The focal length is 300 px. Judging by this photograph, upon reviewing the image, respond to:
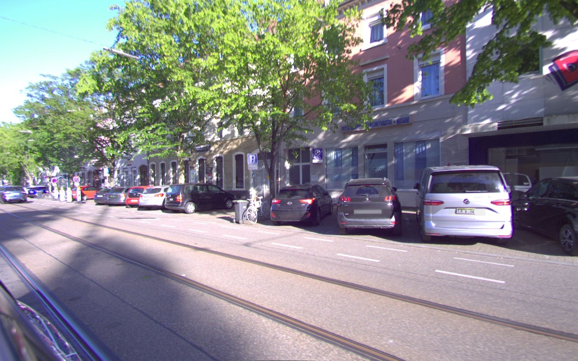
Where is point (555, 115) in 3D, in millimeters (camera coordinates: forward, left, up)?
(9570, -8634, 1980)

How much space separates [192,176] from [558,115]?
23.9 meters

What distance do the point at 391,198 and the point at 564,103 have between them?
315 inches

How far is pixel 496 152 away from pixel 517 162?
88cm

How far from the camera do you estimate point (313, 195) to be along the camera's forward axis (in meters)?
10.9

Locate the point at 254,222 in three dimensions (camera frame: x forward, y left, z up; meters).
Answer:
(11.92, 1.19, -1.68)

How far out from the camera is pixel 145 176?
109 ft

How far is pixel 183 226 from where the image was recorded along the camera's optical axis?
1087 centimetres

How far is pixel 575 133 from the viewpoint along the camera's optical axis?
10395 millimetres

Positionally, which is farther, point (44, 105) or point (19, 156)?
point (19, 156)

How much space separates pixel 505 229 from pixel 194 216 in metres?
12.8

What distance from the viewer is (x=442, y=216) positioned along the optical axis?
697 centimetres

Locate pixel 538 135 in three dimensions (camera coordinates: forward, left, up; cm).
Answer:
(1105, -934, 159)

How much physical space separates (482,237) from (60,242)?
1065 cm

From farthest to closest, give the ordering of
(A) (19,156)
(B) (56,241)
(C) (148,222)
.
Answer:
(A) (19,156), (C) (148,222), (B) (56,241)

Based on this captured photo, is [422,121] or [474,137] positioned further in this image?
[422,121]

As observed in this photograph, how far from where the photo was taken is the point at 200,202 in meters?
16.8

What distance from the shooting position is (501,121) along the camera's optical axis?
34.5 ft

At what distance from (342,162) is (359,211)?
856 cm

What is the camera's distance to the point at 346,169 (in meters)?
16.4

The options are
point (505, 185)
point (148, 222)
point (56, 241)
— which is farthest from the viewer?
point (148, 222)

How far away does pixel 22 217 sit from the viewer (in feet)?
50.6

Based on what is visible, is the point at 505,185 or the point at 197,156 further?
the point at 197,156
